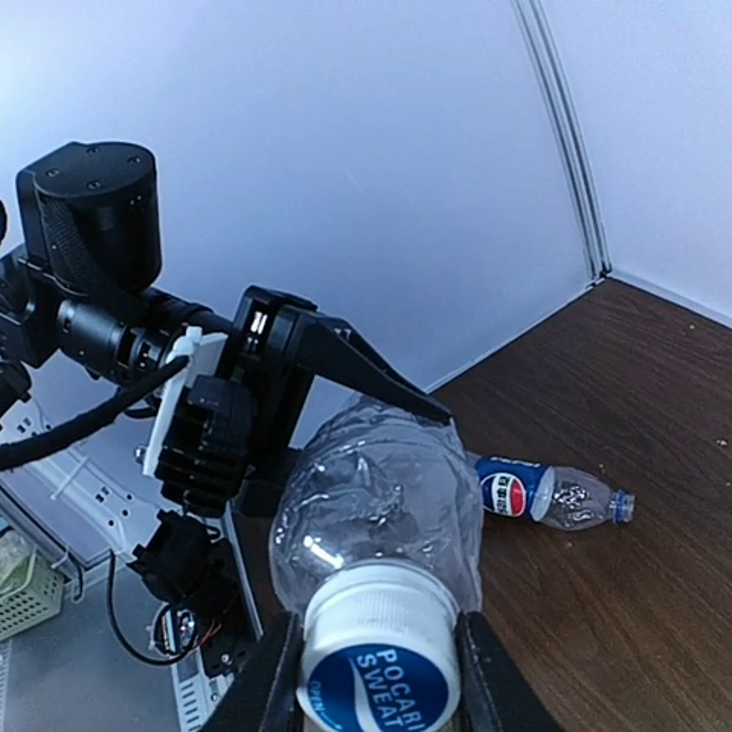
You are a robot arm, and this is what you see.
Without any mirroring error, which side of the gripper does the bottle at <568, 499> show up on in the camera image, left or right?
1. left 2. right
2.
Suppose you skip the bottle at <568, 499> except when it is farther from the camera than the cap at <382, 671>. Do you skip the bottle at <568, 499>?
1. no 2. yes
1.
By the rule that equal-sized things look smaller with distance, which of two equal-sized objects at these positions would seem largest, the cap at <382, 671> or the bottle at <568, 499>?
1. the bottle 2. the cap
2.
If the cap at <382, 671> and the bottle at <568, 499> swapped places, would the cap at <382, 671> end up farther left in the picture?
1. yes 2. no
2.
